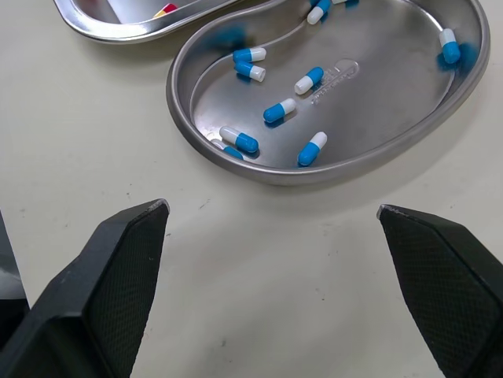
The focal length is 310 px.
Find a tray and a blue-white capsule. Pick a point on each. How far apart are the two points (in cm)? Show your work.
Tray: pixel (390, 88), depth ≈ 17.2 cm
Blue-white capsule: pixel (277, 112), depth ≈ 16.3 cm
Difference in the image plane ≈ 6.7 cm
Depth difference = 17.2 − 16.3 = 0.9 cm
Distance = √(difference in the image plane² + depth difference²) = √(6.7² + 0.9²) = 6.8 cm
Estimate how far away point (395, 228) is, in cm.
9.4
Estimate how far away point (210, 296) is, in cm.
13.4
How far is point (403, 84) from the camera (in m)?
0.173
